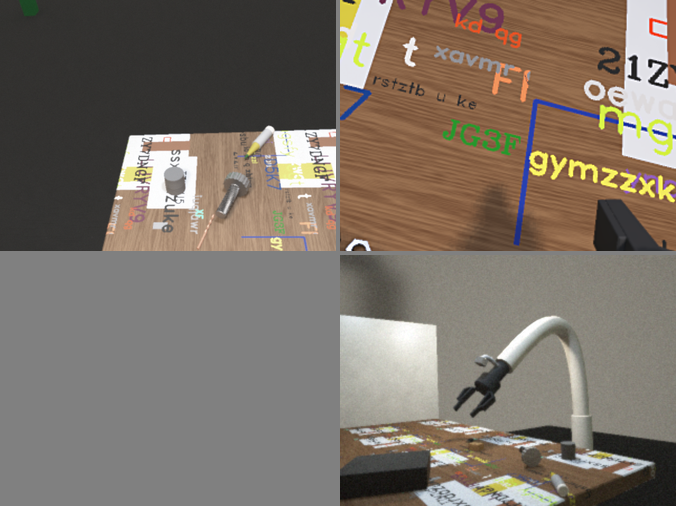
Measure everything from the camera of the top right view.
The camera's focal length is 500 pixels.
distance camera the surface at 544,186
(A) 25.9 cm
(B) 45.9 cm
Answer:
A
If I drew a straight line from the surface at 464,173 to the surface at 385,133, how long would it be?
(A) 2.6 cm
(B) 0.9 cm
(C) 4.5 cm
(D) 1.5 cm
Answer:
C
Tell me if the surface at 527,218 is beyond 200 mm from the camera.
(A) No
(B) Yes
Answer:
B
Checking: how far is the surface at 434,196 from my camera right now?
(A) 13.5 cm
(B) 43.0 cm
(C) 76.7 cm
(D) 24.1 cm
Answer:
D
